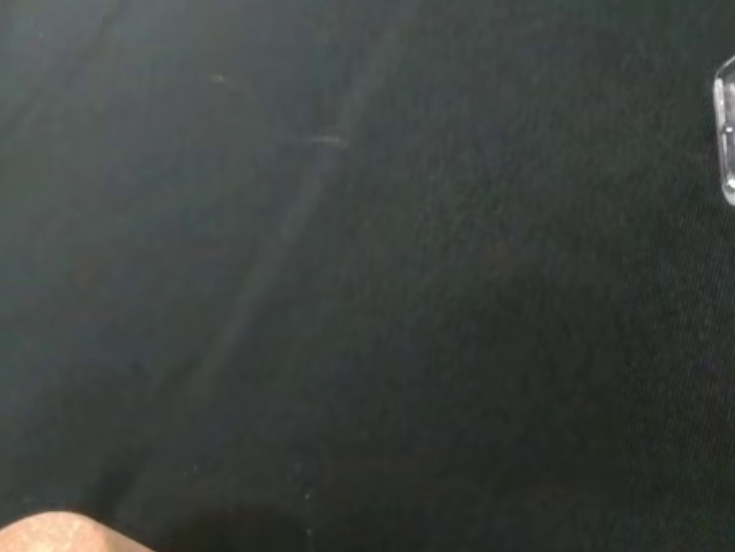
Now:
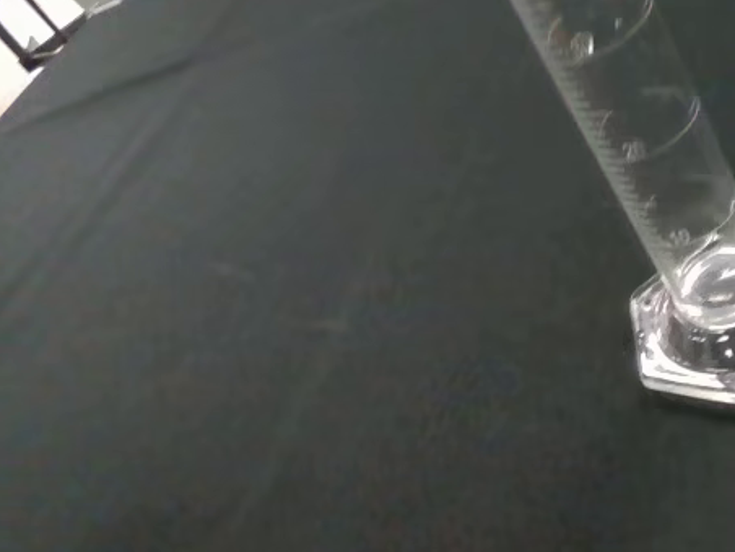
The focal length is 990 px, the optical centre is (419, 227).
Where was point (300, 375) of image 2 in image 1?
[286, 203]
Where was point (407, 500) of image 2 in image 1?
[394, 362]
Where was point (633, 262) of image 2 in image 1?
[724, 30]
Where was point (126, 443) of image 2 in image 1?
[95, 288]
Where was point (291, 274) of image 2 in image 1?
[290, 81]
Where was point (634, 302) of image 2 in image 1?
[720, 82]
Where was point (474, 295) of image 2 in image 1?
[502, 92]
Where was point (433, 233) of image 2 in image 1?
[459, 17]
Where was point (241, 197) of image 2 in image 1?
out of view
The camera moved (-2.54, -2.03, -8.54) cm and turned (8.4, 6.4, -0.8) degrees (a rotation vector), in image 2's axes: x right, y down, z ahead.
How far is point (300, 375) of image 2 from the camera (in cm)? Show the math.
In image 1: (286, 203)
Lens distortion: small
With the camera's turn undone = (286, 203) rotated by (-8.4, -6.4, 0.8) degrees = (169, 347)
Parallax in x = 169 - 300 = -131 px
Pixels from centre = 169 - 419 = -250 px
Depth = (focal length * move right - pixels from centre * move ahead) / parallax = (990 * (-2.54) - (-250) * (-8.54)) / (-131) = (-2514.6 - 2135) / (-131) = -4649.6 / (-131) = 35.5 cm
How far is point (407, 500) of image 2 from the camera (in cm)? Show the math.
In image 1: (394, 362)
Lens distortion: small
With the camera's turn undone = (394, 362) rotated by (-8.4, -6.4, 0.8) degrees = (277, 515)
Parallax in x = 277 - 407 = -130 px
Pixels from centre = 277 - 419 = -142 px
Depth = (focal length * move right - pixels from centre * move ahead) / parallax = (990 * (-2.54) - (-142) * (-8.54)) / (-130) = (-2514.6 - 1212.68) / (-130) = -3727.28 / (-130) = 28.7 cm
